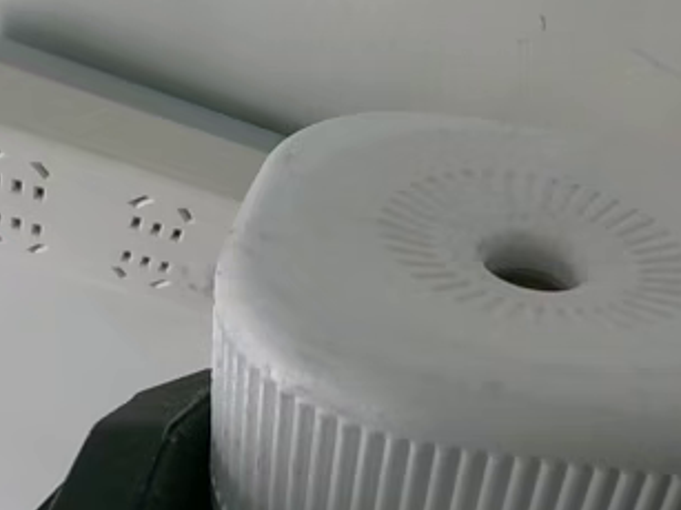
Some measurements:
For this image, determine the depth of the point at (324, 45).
237 millimetres
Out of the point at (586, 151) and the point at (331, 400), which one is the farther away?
The point at (586, 151)
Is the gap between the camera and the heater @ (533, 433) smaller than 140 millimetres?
Yes
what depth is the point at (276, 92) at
257 millimetres
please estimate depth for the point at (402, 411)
61 millimetres
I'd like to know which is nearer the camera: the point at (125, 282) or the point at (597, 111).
The point at (597, 111)
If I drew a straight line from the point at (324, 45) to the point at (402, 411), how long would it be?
188 millimetres
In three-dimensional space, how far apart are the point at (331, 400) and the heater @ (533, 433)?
15 millimetres
